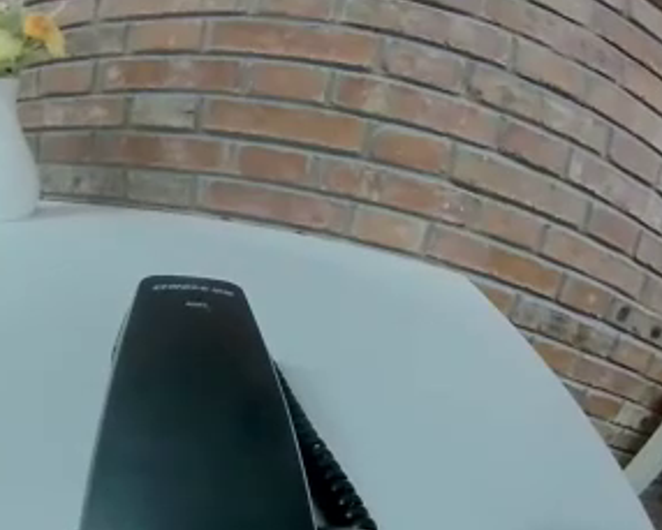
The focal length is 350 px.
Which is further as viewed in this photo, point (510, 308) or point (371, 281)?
point (510, 308)

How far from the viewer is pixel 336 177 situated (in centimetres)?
53.0

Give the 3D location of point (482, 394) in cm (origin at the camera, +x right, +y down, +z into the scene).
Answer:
(11.4, 8.6, 25.2)

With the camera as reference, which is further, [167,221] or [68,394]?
[167,221]

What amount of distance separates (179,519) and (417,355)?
0.24m

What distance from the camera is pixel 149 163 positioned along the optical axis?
50.3 cm

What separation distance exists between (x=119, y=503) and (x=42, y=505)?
2.04 inches

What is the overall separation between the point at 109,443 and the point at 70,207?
1.808 feet

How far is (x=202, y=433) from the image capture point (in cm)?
8.8

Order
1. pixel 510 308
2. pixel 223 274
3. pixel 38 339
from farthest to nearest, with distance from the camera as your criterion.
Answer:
pixel 510 308 > pixel 223 274 > pixel 38 339

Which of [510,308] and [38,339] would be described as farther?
[510,308]

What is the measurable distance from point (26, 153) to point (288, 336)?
451mm

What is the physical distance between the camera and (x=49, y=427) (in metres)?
0.11

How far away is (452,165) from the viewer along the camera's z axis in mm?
532

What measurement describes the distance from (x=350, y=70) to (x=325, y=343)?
1.314 ft

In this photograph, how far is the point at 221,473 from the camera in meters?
0.08

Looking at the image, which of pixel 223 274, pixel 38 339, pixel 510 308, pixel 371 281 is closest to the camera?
pixel 38 339

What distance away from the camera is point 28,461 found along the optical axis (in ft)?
0.28

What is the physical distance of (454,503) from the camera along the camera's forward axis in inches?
5.77

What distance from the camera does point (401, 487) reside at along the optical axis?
5.76 inches

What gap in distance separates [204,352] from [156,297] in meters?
0.03

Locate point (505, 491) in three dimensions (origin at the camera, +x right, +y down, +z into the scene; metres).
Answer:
(0.100, 0.108, 0.164)

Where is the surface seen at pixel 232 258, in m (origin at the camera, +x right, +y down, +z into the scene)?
(-0.104, -0.010, 0.377)
